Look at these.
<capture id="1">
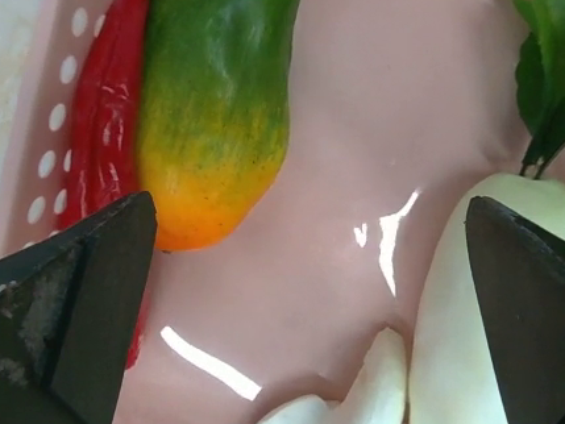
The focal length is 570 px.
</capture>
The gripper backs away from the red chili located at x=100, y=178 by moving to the right.
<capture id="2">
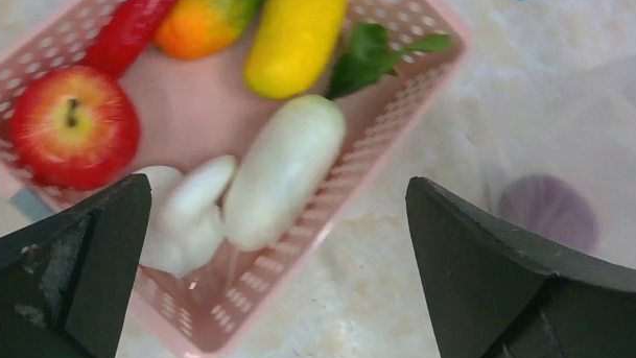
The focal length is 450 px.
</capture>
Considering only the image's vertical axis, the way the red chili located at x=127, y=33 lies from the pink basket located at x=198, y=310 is up.
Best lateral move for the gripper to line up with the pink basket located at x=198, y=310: left.
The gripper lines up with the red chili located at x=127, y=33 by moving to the left.
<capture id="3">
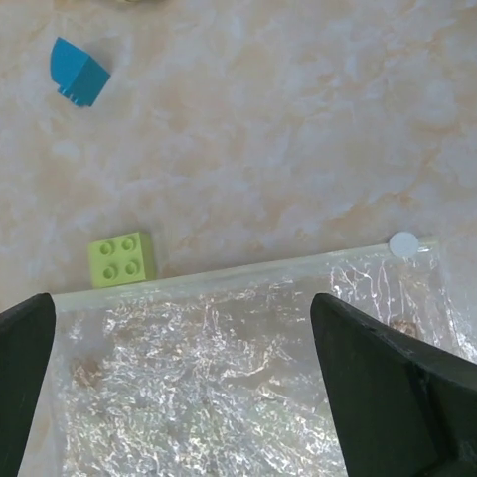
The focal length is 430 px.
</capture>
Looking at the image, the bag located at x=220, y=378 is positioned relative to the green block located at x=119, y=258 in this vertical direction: down.
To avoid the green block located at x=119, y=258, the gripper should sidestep right.
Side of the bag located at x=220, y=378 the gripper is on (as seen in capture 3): left
